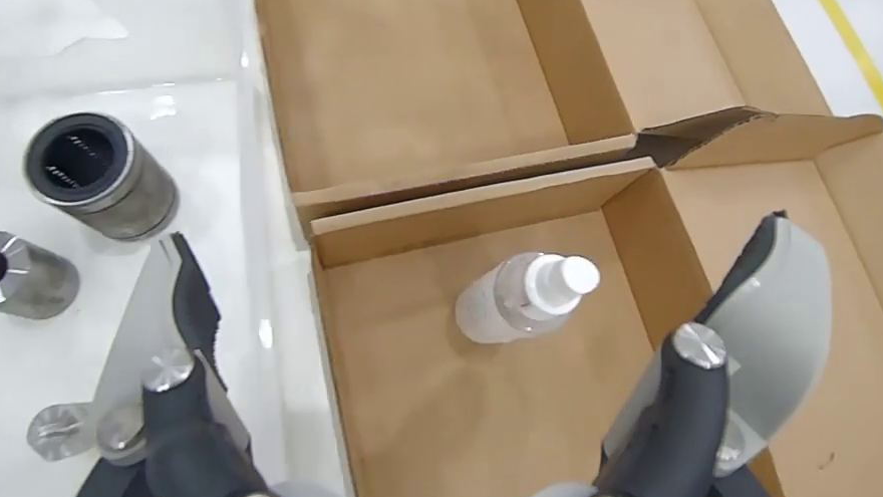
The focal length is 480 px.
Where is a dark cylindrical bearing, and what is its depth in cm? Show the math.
Position in the image: (85, 162)
Endpoints: (78, 219), (129, 130)
Size in the image = √((129 - 78)² + (219 - 130)²) = 103 px
Actual size ≈ 5.0 cm
Distance = focal length × actual size / size in the image = 480 × 5.0 / 103 = 23.3 cm
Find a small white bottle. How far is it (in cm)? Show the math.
Position in the image: (527, 294)
Endpoints: (517, 255), (537, 334)
Size in the image = √((537 - 517)² + (334 - 255)²) = 81 px
Actual size ≈ 3.7 cm
Distance = focal length × actual size / size in the image = 480 × 3.7 / 81 = 21.9 cm
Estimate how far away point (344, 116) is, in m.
0.33
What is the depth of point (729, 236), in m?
0.30
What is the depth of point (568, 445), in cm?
29.2
